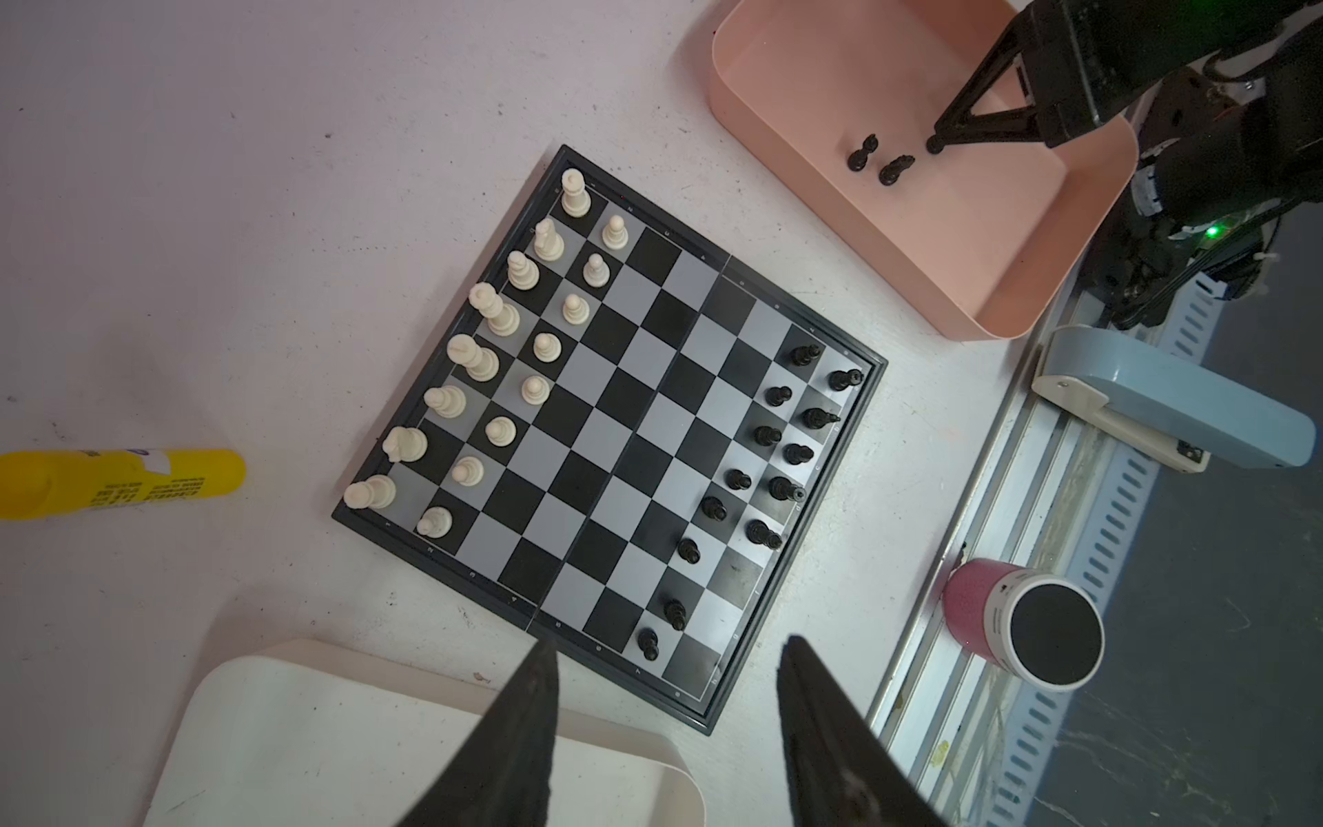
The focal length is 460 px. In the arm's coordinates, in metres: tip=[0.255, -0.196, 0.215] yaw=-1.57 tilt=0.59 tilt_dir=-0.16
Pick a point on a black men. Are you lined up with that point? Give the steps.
Black men: pixel (768, 436)
Going straight down, the gripper lands at: (626, 536)
Offset right in the image: about 0.086 m
Offset up in the image: about 0.056 m
Image right, in the arm's axes = (cos(yaw), sin(yaw)) = (cos(-1.57), sin(-1.57)) = (0.001, -1.000)
Image up, in the arm's axes = (-sin(yaw), cos(yaw)) = (1.000, 0.001)
Move = offset right * image right + offset up * image up = 0.086 * (0.001, -1.000) + 0.056 * (1.000, 0.001) = (0.056, -0.086) m
Goal = tip + move = (0.255, -0.196) + (0.056, -0.086) = (0.311, -0.282) m
Distance to move = sqrt(0.056^2 + (-0.086)^2) = 0.103 m
Lined up (within 0.02 m)? 0.103 >= 0.02, so no
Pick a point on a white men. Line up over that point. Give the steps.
White men: pixel (494, 315)
Going straight down, the gripper lands at: (626, 536)
Offset right in the image: about -0.074 m
Offset up in the image: about 0.115 m
Image right, in the arm's axes = (cos(yaw), sin(yaw)) = (cos(-1.57), sin(-1.57)) = (0.001, -1.000)
Image up, in the arm's axes = (-sin(yaw), cos(yaw)) = (1.000, 0.001)
Move = offset right * image right + offset up * image up = -0.074 * (0.001, -1.000) + 0.115 * (1.000, 0.001) = (0.115, 0.074) m
Goal = tip + move = (0.255, -0.196) + (0.115, 0.074) = (0.370, -0.122) m
Distance to move = sqrt(0.115^2 + 0.074^2) = 0.137 m
Lined up already (within 0.02 m)? 0.137 >= 0.02, so no
